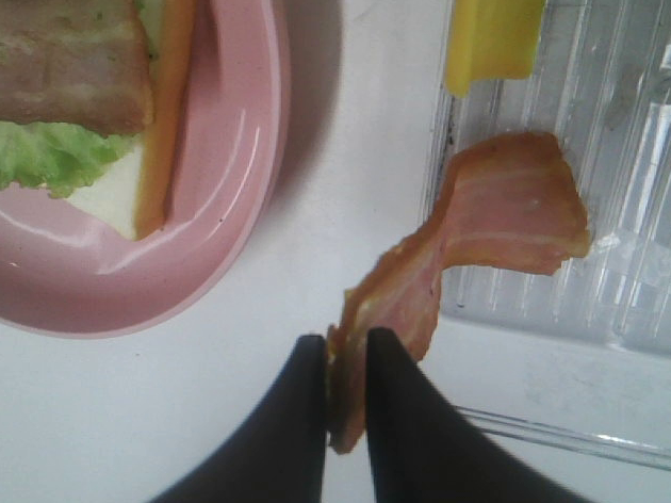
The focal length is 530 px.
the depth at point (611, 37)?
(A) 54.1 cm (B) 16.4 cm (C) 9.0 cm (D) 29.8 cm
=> (B) 16.4 cm
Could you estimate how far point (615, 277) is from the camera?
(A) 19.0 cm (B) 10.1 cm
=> (A) 19.0 cm
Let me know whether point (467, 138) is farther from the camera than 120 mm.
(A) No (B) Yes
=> (B) Yes
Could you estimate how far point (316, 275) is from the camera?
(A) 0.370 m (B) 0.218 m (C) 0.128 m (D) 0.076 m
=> (B) 0.218 m
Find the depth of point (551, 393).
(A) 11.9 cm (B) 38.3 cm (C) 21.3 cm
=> (C) 21.3 cm
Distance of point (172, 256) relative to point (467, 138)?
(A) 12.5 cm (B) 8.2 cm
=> (A) 12.5 cm
